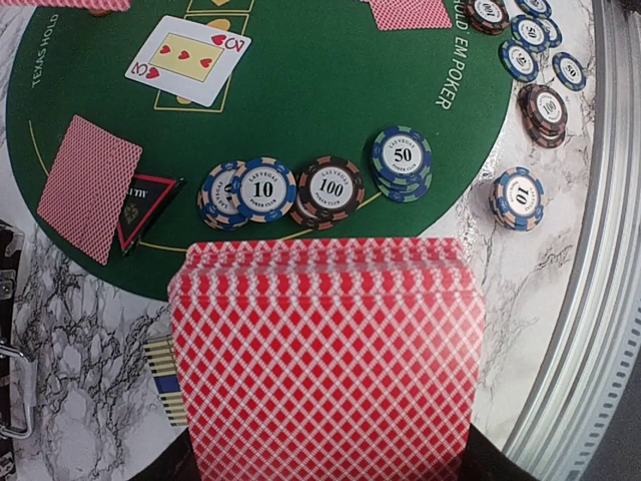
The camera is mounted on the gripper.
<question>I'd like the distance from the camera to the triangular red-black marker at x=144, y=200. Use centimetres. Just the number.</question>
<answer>20.3</answer>
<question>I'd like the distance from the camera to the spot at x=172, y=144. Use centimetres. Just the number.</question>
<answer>21.4</answer>
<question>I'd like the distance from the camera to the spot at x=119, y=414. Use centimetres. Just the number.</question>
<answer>21.4</answer>
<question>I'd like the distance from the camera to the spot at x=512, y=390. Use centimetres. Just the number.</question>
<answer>22.2</answer>
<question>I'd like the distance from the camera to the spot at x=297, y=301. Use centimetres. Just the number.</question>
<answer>5.9</answer>
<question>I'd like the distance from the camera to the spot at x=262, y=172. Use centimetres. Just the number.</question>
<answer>20.0</answer>
